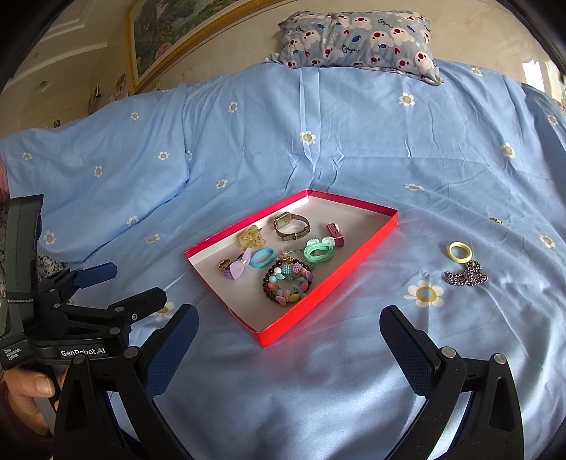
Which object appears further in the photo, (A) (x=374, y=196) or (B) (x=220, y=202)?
(B) (x=220, y=202)

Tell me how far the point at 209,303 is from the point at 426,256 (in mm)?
290

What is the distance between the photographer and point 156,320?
0.727 ft

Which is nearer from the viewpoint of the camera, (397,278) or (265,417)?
(265,417)

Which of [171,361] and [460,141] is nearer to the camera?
[171,361]

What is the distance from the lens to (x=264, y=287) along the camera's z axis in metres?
0.256

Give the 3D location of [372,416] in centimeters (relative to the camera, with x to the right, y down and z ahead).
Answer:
(5.9, 12.1, 10.7)

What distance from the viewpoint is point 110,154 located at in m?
0.607

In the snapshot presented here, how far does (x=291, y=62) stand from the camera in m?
0.558

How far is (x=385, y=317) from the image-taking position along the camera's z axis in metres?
0.095

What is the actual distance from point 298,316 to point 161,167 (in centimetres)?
84.8

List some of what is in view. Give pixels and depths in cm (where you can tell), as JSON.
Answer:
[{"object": "shallow red box", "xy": [355, 260], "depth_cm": 25.3}, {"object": "dark chain", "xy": [466, 277]}, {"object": "green hair tie", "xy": [318, 252]}, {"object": "yellow ring", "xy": [459, 252]}, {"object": "patterned pillow", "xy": [357, 39]}]

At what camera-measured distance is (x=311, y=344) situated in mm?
178

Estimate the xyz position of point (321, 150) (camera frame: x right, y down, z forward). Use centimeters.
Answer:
(9.4, -25.8, 56.5)

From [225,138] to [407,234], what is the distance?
2.267 ft

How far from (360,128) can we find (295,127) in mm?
188

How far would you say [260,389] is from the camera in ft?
0.475

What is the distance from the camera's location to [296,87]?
555 mm
